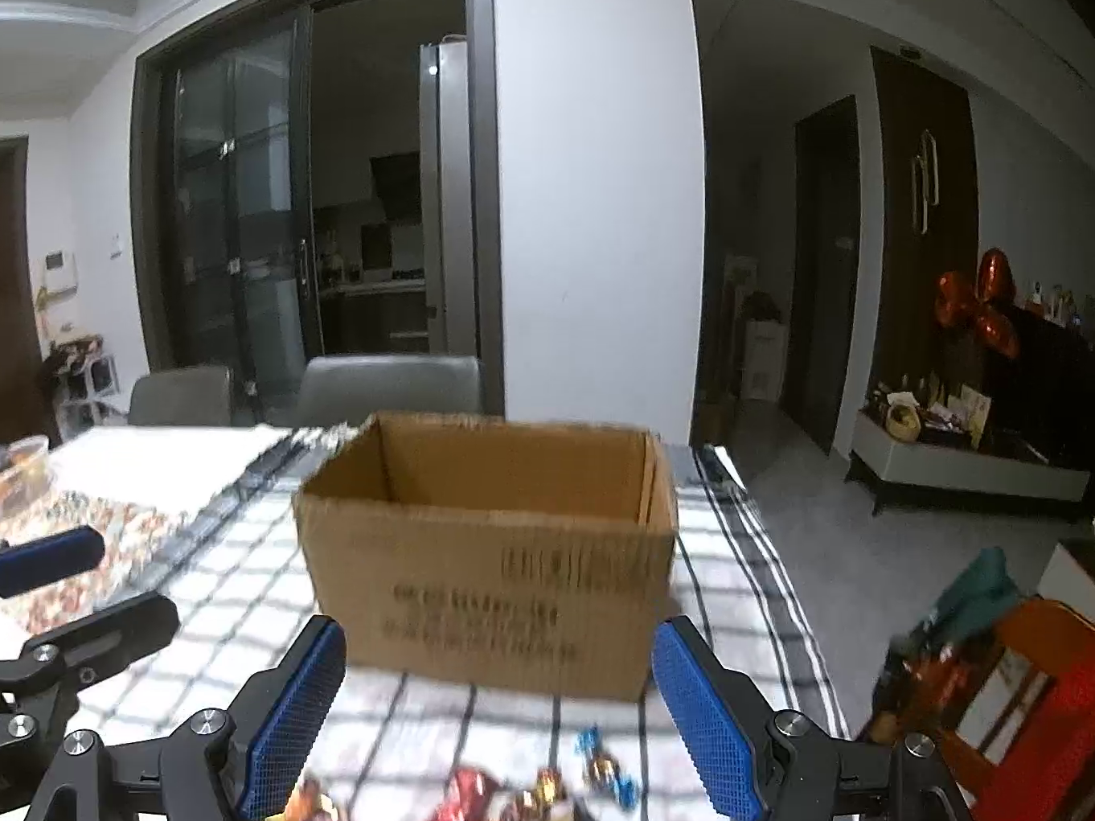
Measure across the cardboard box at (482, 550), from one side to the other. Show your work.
Actual size: about 20.1 cm
Edge pixels: (472, 682), (493, 419)
Size in the image = sqrt((493 - 472)^2 + (682 - 419)^2) = 264 px
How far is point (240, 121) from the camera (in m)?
1.294
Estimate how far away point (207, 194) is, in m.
1.451
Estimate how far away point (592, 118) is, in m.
1.088
